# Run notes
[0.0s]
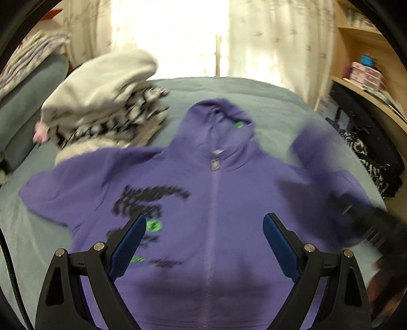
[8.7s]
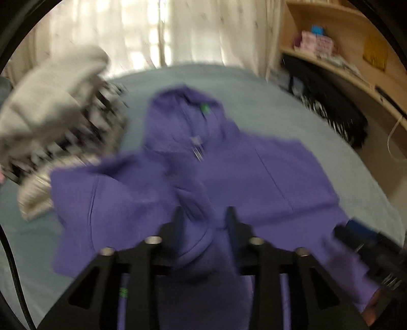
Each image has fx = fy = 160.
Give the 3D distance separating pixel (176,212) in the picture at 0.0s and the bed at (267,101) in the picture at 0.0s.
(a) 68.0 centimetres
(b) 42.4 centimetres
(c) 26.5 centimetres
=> (a) 68.0 centimetres
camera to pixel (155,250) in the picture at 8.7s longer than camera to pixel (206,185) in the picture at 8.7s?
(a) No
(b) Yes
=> (a) No
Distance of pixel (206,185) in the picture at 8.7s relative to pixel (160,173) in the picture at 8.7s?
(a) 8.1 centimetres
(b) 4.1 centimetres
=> (a) 8.1 centimetres
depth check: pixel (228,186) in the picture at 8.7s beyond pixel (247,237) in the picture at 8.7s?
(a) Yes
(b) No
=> (a) Yes
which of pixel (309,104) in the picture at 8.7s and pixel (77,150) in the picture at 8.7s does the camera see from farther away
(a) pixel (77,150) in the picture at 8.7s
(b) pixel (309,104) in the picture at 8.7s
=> (b) pixel (309,104) in the picture at 8.7s
